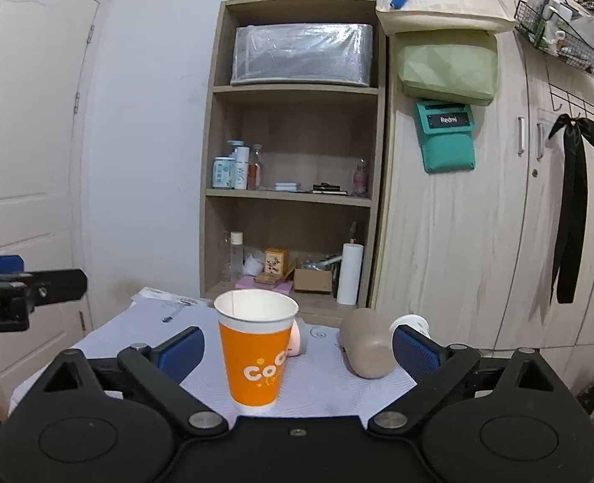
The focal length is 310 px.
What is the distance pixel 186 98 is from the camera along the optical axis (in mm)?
1172

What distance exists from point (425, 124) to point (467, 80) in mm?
148

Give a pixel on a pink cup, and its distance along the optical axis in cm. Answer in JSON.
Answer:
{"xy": [300, 338], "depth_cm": 45.2}

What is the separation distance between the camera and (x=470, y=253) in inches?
27.93

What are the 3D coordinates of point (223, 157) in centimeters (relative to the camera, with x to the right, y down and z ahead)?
(-23.1, -26.6, 94.1)

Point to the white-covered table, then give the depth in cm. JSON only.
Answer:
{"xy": [322, 383], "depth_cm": 40.3}

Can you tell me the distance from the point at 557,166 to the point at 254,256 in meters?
1.017

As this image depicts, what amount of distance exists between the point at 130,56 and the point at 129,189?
2.187ft

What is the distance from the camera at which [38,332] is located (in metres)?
1.000

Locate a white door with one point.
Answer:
(15, 157)

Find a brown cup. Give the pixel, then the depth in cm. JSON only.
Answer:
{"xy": [366, 348], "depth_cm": 40.7}

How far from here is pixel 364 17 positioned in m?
0.783

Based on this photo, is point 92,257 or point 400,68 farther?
point 92,257

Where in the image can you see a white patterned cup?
(412, 323)

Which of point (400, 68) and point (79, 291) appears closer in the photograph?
point (79, 291)

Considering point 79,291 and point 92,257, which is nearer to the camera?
point 79,291

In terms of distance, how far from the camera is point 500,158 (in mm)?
651

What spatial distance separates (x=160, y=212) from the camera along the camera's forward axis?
1276 millimetres

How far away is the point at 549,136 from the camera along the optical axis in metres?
0.587

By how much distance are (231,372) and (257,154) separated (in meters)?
0.846

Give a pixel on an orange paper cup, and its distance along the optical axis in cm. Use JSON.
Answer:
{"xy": [256, 352], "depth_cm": 31.2}

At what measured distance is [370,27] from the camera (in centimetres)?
70.0

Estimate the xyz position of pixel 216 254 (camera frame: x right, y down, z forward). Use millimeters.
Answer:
(-258, 40, 982)
